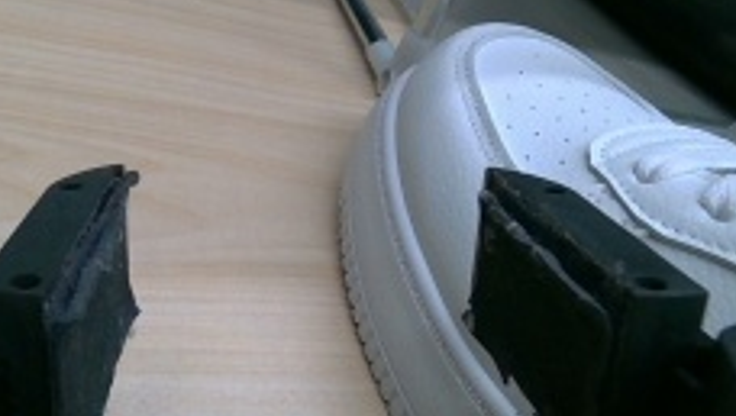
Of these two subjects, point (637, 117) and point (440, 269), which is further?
point (637, 117)

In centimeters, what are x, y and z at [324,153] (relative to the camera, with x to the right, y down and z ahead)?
(-1.6, -1.9, 23.9)

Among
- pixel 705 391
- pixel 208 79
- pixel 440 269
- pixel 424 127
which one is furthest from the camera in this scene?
pixel 208 79

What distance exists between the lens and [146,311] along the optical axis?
0.537 feet

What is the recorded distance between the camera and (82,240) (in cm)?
7.8

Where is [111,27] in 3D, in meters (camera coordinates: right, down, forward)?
(-0.095, -0.067, 0.245)

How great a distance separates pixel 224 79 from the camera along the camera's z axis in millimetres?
249

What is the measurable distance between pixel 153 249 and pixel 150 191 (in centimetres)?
2.2

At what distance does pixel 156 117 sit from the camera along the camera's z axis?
21.7 cm

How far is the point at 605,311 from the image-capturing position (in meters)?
0.078

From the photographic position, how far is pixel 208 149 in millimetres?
216

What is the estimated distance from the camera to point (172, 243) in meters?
0.183

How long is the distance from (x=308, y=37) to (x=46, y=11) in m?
0.107

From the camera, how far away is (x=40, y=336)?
0.213 feet

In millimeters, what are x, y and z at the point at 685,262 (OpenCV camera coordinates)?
(57, 10, 141)

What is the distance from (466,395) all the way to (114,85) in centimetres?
14.7

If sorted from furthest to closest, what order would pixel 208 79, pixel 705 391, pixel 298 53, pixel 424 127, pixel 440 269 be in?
pixel 298 53 → pixel 208 79 → pixel 424 127 → pixel 440 269 → pixel 705 391

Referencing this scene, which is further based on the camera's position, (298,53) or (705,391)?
(298,53)

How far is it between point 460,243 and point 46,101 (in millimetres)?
131

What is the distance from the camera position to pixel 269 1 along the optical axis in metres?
0.305

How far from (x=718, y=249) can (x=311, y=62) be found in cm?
17.7

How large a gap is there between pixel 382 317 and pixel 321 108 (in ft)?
0.348

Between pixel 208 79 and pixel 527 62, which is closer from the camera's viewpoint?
pixel 527 62
